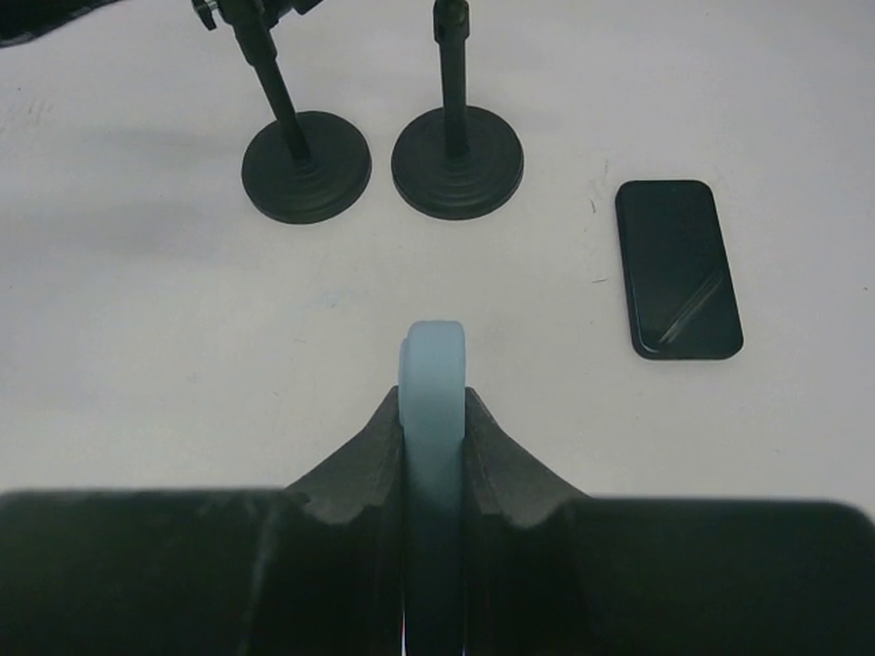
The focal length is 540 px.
Not the length, the width: how wide is the black phone seen at (677, 267)? Round it. Reply in plain English.
=> To fit around the black phone seen at (677, 267), the fingers should spread 8 cm.
So how far away from us is the black phone seen at (677, 267) in this picture? Round it. Reply in plain English.
=> The black phone seen at (677, 267) lies at roughly 40 cm from the camera.
